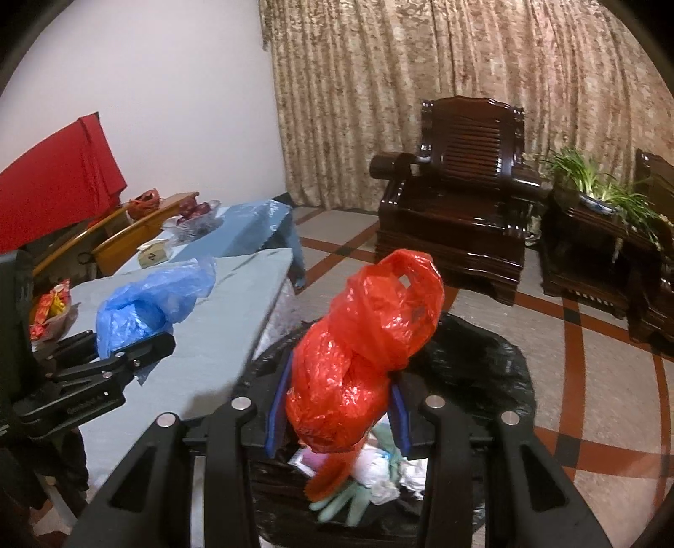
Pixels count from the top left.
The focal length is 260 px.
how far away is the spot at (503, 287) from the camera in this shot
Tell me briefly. About 1032 mm.
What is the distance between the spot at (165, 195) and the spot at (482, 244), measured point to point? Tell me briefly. They're about 2138 mm apart.
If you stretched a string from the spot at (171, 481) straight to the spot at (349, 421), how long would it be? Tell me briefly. About 65 mm apart.
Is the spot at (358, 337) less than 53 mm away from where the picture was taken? no
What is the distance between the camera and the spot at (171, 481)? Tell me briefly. The depth is 43 mm.
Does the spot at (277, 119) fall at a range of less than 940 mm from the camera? no
